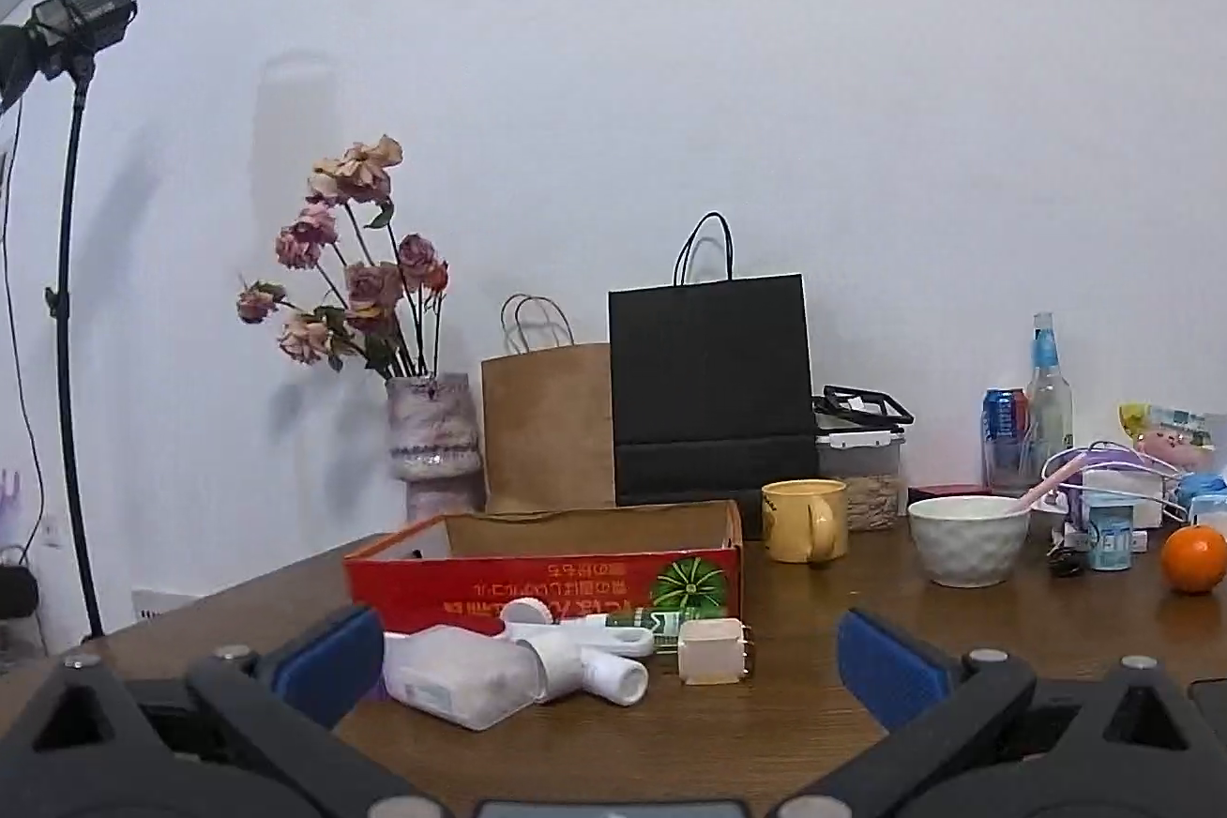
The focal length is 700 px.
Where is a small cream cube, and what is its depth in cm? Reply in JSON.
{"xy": [713, 652], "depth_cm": 43.6}
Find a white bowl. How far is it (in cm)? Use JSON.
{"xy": [969, 537], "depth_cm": 54.4}
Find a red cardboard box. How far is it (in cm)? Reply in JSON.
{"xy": [545, 581], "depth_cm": 54.4}
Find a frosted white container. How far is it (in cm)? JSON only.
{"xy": [462, 685], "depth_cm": 39.0}
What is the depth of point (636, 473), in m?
0.900
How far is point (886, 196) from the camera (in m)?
0.891
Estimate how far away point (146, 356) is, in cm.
125.9
